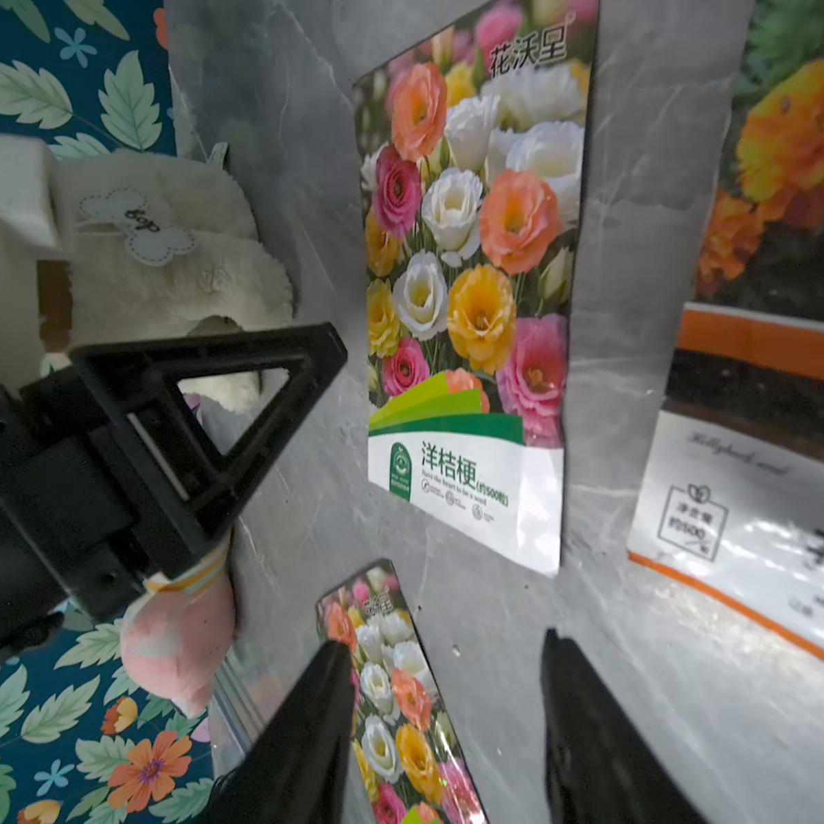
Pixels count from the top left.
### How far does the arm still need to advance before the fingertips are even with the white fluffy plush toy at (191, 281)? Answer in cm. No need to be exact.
20 cm

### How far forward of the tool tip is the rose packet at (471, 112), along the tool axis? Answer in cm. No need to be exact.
12 cm

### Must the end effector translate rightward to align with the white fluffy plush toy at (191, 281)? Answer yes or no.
no

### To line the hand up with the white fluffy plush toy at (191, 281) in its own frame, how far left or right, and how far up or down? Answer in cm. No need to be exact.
left 14 cm and up 3 cm

